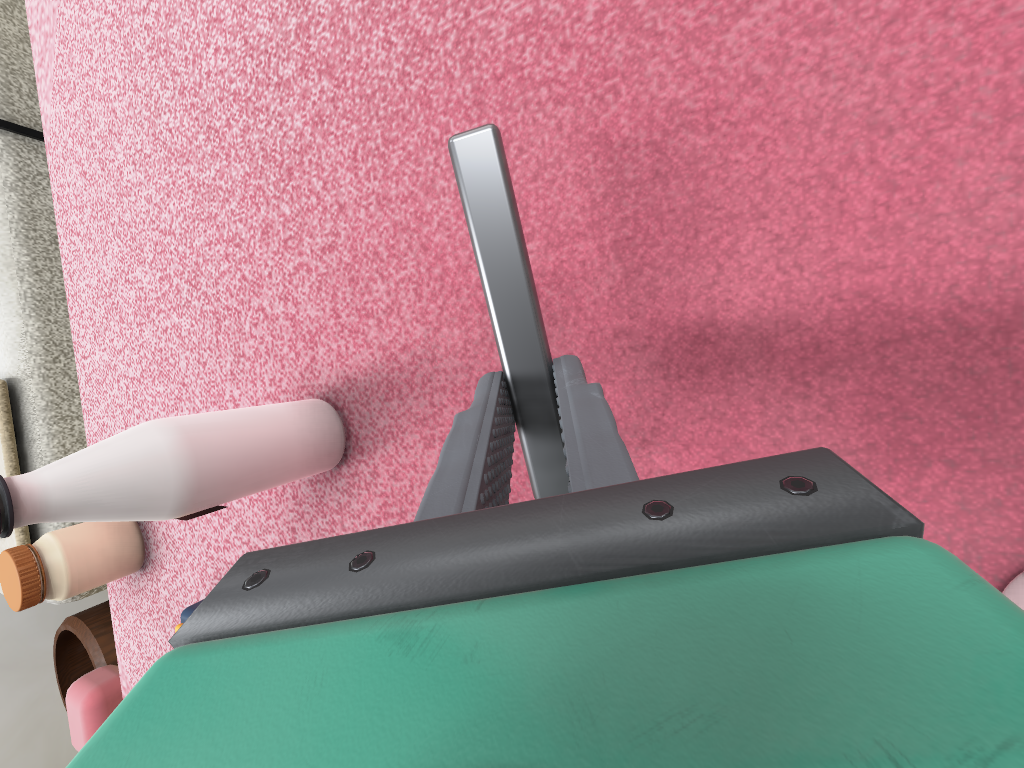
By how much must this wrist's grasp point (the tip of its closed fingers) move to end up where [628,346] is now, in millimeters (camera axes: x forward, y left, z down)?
(41, -54, -22)

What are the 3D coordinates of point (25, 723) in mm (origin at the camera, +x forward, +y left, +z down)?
(1871, 2190, 1529)

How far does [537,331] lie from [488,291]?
0.086 ft

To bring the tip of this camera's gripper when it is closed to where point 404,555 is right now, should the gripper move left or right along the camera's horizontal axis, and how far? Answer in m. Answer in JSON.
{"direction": "left", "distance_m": 0.028}

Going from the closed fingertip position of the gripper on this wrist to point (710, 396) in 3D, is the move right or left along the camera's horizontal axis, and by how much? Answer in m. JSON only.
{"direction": "right", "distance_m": 0.091}

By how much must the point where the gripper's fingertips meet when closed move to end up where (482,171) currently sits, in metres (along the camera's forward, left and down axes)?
(-0.021, 0.021, -0.086)

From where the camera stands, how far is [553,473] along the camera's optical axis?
0.182 metres

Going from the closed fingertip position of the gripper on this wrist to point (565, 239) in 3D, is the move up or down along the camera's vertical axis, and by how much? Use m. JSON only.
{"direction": "up", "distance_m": 0.084}

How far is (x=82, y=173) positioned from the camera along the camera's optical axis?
1.630ft

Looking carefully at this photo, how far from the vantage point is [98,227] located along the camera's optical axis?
19.27 inches

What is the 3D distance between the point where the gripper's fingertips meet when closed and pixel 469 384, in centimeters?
9.6

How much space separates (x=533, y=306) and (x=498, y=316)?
0.015 meters

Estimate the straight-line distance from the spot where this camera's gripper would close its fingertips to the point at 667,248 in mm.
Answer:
104

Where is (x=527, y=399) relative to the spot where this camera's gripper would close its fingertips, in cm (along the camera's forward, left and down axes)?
(-0.8, 0.3, 0.5)

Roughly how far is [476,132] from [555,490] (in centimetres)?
15.0

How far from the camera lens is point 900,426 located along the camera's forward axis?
178 mm

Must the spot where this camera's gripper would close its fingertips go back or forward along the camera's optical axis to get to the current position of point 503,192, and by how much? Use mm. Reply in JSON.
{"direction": "back", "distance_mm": 21}

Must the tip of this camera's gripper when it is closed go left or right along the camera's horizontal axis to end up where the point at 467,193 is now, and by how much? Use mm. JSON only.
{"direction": "left", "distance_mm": 28}

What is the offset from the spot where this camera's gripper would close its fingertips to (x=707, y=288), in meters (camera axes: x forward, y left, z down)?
(0.021, -0.087, -0.049)

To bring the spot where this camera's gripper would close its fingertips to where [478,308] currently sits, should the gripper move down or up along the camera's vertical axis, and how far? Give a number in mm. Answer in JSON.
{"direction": "up", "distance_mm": 50}
